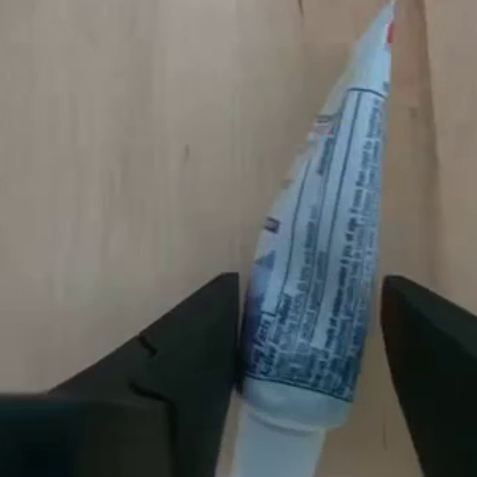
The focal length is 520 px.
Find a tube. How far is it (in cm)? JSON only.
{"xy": [314, 266], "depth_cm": 9.4}
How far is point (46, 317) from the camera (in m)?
0.113
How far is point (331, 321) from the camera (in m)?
0.092
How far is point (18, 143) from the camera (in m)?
0.119
